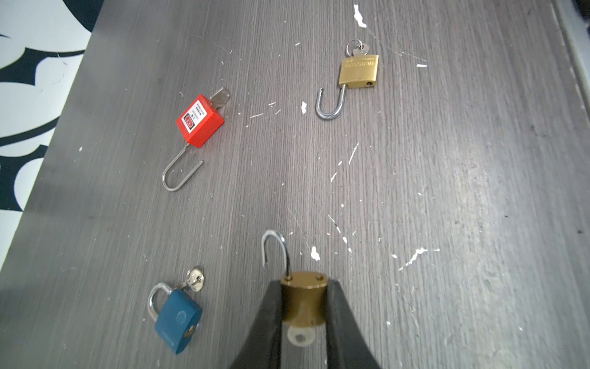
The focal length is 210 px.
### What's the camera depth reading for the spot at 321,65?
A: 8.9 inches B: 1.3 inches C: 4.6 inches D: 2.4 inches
A

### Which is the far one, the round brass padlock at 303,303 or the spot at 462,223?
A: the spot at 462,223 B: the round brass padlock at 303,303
A

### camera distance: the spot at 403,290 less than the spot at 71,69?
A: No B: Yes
B

